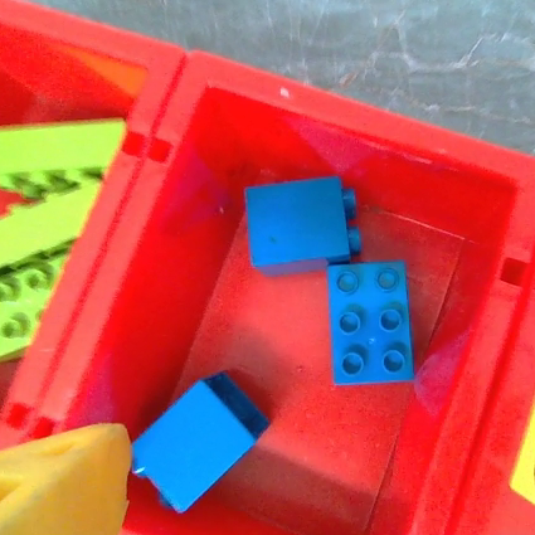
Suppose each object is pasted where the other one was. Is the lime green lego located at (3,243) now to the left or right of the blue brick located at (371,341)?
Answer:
right
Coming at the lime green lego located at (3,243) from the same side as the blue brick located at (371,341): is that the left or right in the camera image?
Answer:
right
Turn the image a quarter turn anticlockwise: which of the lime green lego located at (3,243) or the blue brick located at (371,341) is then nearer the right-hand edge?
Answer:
the blue brick
